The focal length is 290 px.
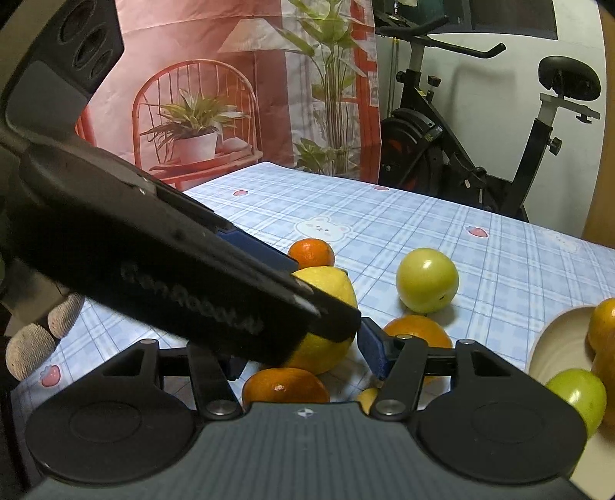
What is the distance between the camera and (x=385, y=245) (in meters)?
0.275

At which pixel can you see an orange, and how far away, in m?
[286,385], 0.120 m

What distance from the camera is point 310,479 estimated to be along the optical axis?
0.121 feet

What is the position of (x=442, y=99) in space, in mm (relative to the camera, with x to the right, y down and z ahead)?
(625, -713, 1065)

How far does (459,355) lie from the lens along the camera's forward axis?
7.8 cm

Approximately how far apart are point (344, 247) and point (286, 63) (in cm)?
78.7

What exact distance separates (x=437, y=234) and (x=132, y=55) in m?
0.871

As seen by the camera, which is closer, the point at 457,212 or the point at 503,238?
the point at 503,238

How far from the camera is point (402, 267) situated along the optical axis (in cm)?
18.6

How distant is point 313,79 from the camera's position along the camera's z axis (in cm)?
83.4

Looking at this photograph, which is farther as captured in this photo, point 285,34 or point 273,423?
point 285,34

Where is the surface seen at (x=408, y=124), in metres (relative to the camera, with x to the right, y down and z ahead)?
(0.393, -0.504, 0.975)

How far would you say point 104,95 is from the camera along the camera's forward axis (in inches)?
22.37

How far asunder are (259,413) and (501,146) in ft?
4.108

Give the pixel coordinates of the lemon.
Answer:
(331,292)

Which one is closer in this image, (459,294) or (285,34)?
(459,294)

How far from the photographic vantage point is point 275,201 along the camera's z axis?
0.392 m

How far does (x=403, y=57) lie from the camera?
1.145 meters

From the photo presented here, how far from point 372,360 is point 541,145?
2.817 ft
